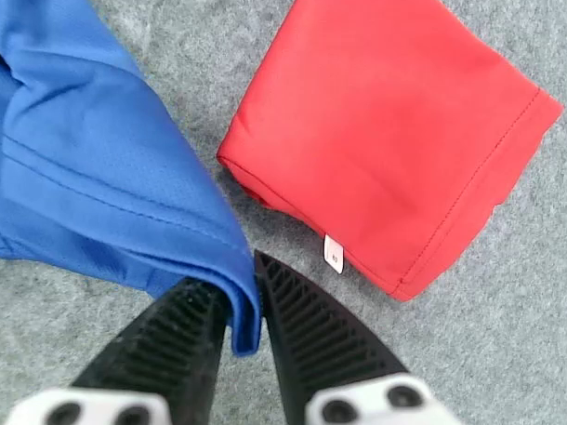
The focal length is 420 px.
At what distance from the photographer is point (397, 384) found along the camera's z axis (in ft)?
0.263

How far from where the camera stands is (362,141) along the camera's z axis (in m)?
0.212

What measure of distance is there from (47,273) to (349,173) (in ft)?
0.482

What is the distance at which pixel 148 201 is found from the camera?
0.136 meters

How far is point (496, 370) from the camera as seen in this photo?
12.85 inches

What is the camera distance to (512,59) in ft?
0.879

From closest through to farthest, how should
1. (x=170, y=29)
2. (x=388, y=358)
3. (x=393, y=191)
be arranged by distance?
(x=388, y=358), (x=170, y=29), (x=393, y=191)

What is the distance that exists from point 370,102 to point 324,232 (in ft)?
0.225

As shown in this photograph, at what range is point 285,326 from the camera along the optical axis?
10.4 cm

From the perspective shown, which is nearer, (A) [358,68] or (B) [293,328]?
(B) [293,328]

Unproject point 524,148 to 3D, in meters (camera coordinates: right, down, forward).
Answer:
(0.140, -0.037, 0.248)

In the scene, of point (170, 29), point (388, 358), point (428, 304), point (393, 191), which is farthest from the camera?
point (428, 304)

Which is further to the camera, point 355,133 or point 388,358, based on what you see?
point 355,133

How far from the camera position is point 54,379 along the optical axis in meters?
0.196

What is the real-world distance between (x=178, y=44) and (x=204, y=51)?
1.2 centimetres

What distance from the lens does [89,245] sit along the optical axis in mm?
164

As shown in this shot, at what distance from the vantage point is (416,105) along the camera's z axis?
0.224m

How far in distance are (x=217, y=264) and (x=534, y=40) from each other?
265 millimetres

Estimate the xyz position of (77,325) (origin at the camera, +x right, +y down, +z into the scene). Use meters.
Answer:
(-0.096, 0.053, 0.196)

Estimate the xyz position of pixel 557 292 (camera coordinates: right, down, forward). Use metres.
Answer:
(0.214, 0.063, 0.336)

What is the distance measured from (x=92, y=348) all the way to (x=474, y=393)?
0.272 metres

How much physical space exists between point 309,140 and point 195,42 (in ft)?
0.228

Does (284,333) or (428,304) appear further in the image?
(428,304)
